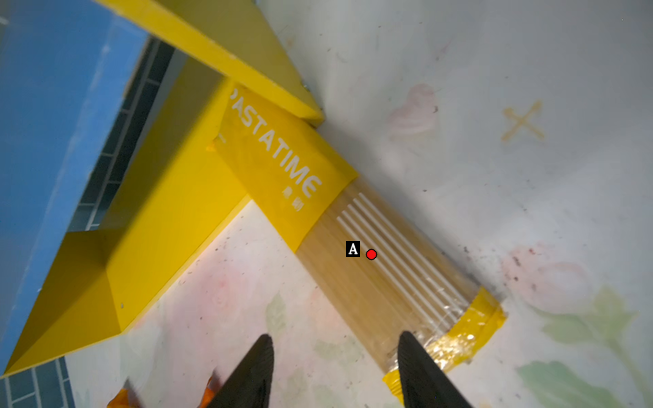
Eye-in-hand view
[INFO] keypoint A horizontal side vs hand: right
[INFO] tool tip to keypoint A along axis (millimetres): 63
